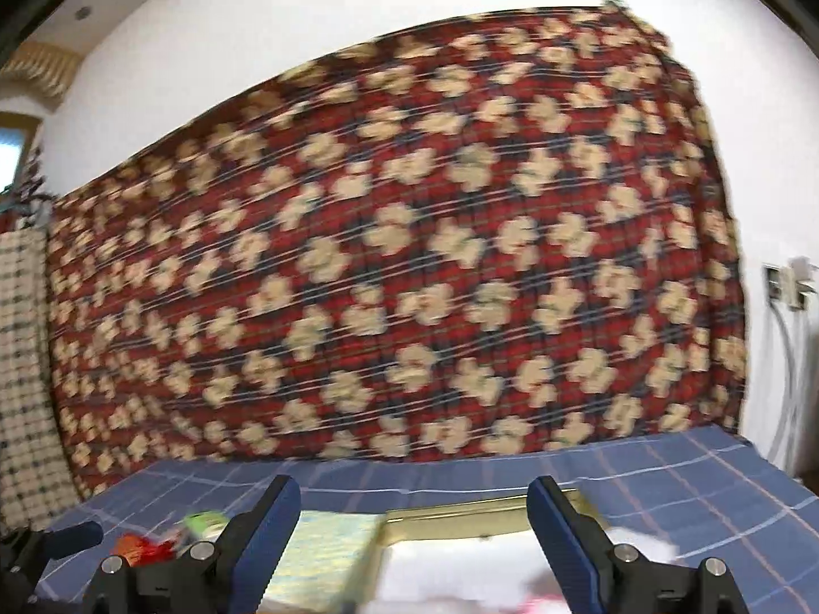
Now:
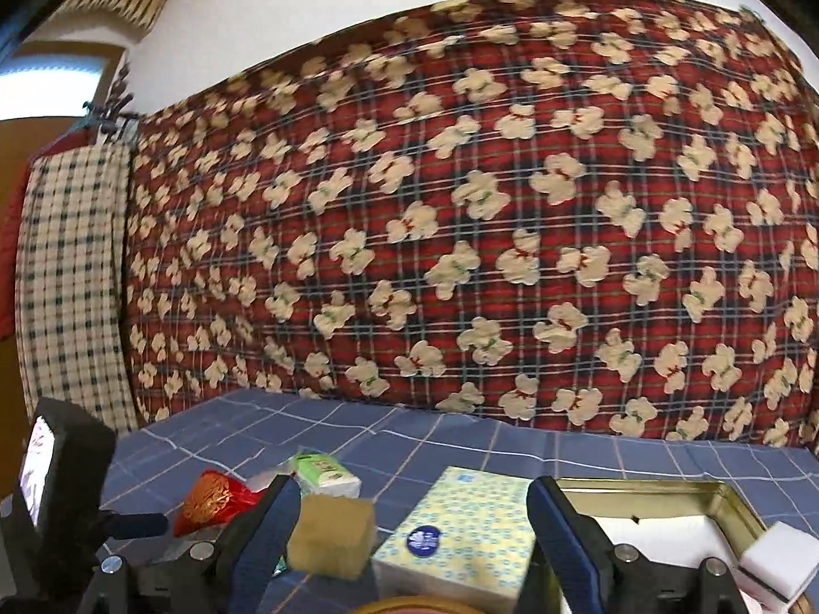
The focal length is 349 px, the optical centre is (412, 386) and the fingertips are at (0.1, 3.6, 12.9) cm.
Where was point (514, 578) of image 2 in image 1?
[325, 596]
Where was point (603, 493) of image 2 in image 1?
[440, 519]
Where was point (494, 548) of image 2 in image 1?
[314, 573]
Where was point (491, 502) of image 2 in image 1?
[321, 537]
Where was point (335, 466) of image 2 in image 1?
[222, 520]
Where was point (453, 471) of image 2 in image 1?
[303, 514]
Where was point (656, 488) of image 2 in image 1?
[497, 507]
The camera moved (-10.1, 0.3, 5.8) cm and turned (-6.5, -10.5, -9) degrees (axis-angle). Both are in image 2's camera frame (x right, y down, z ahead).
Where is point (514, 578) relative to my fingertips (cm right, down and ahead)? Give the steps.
Match in image 1: (325, 596)
Lens distortion: too large to triangulate
Depth by eye ≈ 17.3 cm
Right of the camera ≈ 5.9 cm
Down from the camera ≈ 11.1 cm
Offset = (right, down, depth) - fingertips = (5.9, 11.1, 17.3) - (0.1, 3.6, 12.9) = (5.8, 7.5, 4.4) cm
Between the fingers? no
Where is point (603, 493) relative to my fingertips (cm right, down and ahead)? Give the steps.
Match in image 1: (440, 519)
Lens distortion: too large to triangulate
Depth by eye ≈ 26.6 cm
Right of the camera ≈ 17.0 cm
Down from the camera ≈ 9.6 cm
Offset = (right, down, depth) - fingertips = (17.0, 9.6, 26.6) - (0.1, 3.6, 12.9) = (16.9, 6.0, 13.7) cm
Between the fingers? no
